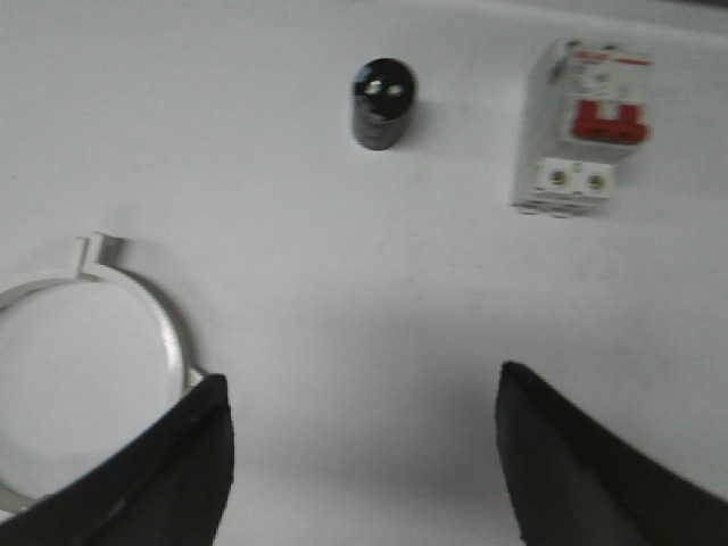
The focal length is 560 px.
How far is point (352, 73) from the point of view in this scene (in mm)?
309

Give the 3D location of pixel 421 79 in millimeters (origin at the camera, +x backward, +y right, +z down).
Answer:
(-309, 34, -99)

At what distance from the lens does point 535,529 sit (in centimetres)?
9.7

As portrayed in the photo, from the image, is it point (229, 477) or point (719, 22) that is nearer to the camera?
point (229, 477)

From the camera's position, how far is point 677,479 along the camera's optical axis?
0.240ft

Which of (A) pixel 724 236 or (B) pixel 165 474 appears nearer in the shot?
(B) pixel 165 474

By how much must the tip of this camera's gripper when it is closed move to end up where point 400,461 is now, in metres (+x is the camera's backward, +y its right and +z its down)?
(-0.170, 0.018, 0.071)

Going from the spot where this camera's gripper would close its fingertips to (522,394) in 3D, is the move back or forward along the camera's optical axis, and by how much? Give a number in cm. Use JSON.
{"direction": "back", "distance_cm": 1.7}

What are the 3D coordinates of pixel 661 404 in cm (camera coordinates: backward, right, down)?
(-29.6, 15.8, 7.6)

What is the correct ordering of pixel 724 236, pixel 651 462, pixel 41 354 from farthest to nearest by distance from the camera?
pixel 724 236
pixel 41 354
pixel 651 462

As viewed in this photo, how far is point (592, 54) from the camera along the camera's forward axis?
24.6 cm

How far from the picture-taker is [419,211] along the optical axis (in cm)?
30.2

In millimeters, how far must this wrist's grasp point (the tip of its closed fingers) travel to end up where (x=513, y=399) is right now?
29

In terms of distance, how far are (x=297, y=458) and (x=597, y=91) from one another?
0.222m

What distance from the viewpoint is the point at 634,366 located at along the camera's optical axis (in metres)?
0.298

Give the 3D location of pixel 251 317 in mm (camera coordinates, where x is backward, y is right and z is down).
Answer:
(-292, -56, 30)

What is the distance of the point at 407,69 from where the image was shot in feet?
0.852

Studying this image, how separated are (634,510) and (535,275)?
245mm

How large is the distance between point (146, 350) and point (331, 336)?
9.5cm

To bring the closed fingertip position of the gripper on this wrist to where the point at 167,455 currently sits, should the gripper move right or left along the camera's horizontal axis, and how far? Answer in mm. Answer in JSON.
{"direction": "left", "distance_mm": 31}

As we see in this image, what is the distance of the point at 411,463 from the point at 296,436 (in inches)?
2.37

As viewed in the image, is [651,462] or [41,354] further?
[41,354]

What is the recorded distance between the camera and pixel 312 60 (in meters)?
0.309

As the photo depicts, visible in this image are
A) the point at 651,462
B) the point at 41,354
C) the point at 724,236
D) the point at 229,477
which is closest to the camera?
the point at 651,462

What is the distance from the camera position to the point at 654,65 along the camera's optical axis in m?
0.318

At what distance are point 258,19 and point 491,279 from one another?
191 mm

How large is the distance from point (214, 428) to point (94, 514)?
0.031m
